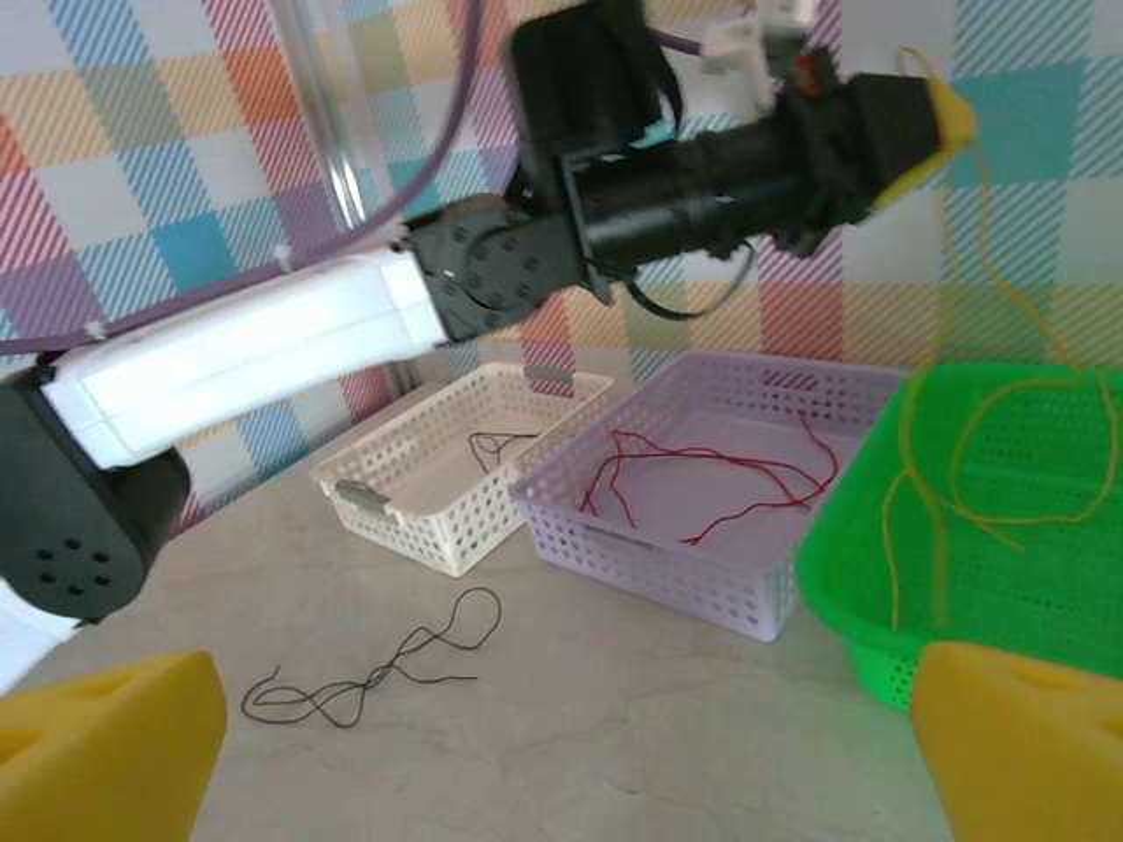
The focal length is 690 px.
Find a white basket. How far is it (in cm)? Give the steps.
Pixel: (407, 486)
Endpoints: (362, 536), (611, 385)
Apparent size = sqrt((611 - 362)^2 + (536 - 385)^2) = 291 px
Actual size ≈ 31.5 cm
Depth = focal length * actual size / apparent size = 690 * 31.5 / 291 = 74.7 cm
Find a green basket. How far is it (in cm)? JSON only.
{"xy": [1046, 600], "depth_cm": 49.4}
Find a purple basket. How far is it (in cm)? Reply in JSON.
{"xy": [727, 402], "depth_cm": 81.6}
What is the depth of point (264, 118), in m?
0.91
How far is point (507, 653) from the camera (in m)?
0.56
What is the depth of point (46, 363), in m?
0.32
